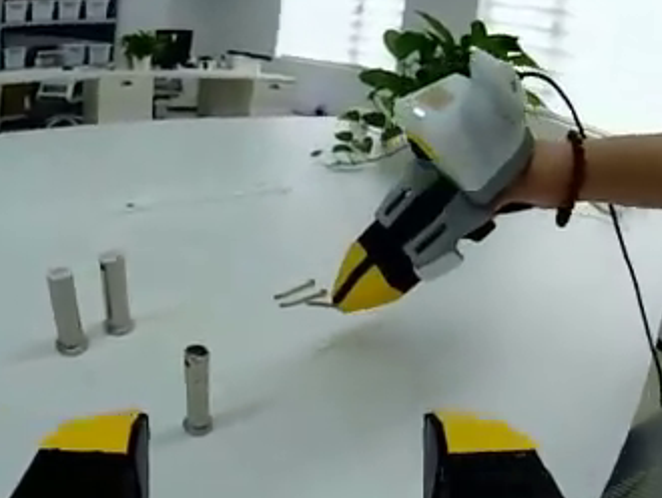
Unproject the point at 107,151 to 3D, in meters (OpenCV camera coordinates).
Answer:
(-0.434, -0.190, 0.732)

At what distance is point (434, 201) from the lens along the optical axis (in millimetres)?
296

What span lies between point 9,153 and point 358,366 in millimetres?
788

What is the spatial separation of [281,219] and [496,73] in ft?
1.273

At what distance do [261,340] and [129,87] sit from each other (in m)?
2.933

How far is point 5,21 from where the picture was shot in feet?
10.437

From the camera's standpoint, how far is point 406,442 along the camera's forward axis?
259 mm

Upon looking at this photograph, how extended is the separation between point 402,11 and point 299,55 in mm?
1337

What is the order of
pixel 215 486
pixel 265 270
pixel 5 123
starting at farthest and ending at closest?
1. pixel 5 123
2. pixel 265 270
3. pixel 215 486

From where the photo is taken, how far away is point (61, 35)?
3711 mm

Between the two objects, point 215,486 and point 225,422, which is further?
point 225,422

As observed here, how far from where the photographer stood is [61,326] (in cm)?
25.5

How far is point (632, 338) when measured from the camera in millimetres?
419

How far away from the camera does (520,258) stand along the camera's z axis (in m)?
0.582

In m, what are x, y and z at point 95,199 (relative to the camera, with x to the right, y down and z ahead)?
(-0.324, -0.067, 0.520)

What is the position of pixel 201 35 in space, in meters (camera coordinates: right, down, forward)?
(-1.669, -2.864, 4.972)

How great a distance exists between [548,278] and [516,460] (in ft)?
1.730

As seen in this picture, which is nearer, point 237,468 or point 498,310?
point 237,468

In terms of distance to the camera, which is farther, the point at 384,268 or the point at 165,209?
the point at 165,209

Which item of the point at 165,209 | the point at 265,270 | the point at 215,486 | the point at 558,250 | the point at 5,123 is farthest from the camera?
the point at 5,123

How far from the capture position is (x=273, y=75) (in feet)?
10.948

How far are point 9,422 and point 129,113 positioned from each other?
3007 mm

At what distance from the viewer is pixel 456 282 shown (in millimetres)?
481
